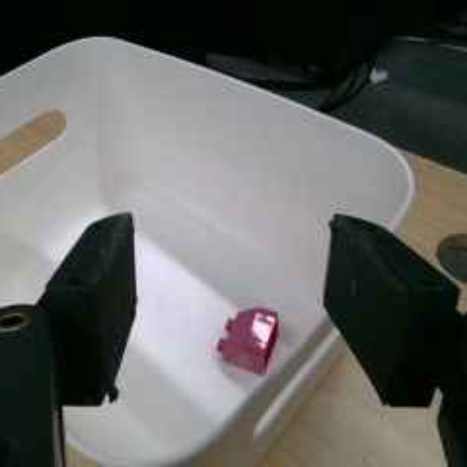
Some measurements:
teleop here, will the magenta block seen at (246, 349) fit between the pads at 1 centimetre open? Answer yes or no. no
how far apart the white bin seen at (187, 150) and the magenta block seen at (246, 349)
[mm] approx. 150 millimetres
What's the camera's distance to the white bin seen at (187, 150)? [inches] approx. 12.6 inches
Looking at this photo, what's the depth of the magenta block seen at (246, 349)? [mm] approx. 265 millimetres
